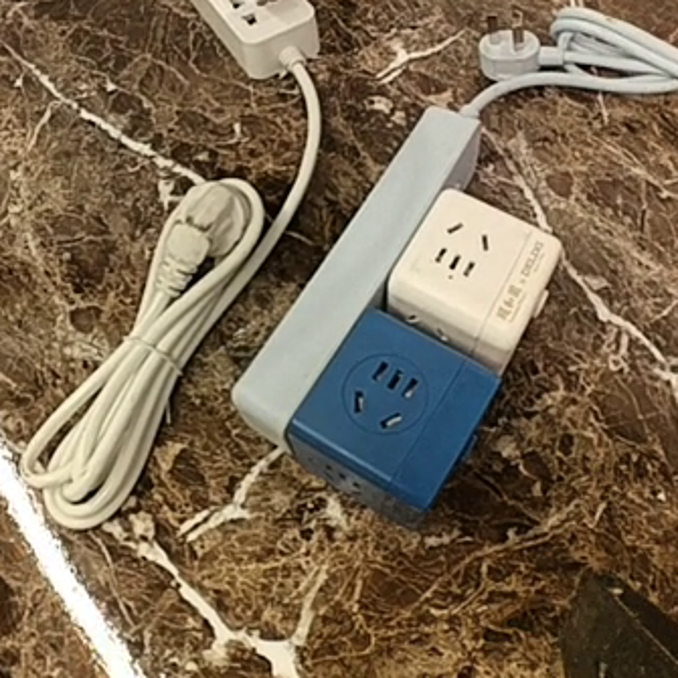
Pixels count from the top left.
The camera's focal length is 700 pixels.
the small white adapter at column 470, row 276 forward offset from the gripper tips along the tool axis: 17.6 centimetres.
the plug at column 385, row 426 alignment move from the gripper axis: Right 3.9 centimetres / down 6.8 centimetres.
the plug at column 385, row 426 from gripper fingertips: 15.2 centimetres.
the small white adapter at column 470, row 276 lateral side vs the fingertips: Right.
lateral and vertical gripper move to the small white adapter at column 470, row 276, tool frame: Right 7.6 centimetres / down 3.1 centimetres.
